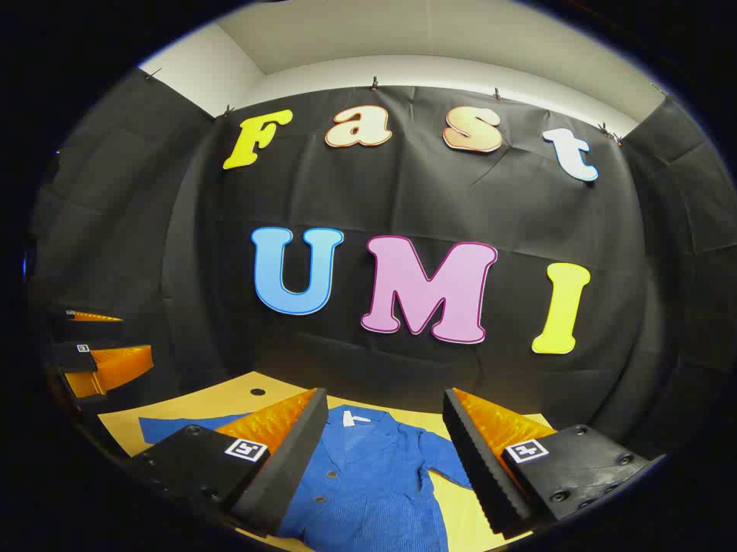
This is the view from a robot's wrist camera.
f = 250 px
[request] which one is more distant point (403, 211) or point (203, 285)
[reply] Point (203, 285)
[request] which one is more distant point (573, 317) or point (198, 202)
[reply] Point (198, 202)
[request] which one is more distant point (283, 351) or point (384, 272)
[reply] Point (283, 351)
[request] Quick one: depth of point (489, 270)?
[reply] 61.4 cm
